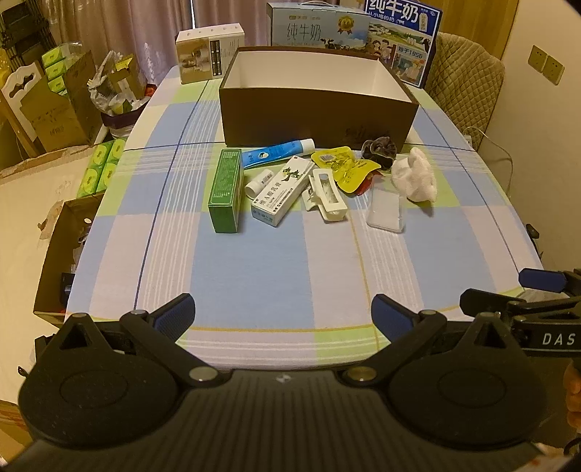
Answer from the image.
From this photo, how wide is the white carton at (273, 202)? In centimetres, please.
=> 5 cm
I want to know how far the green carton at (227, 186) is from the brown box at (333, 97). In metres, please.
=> 0.23 m
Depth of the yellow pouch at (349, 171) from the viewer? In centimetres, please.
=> 43 cm
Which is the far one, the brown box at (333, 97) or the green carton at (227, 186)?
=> the brown box
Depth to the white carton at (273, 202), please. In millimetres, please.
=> 368 mm
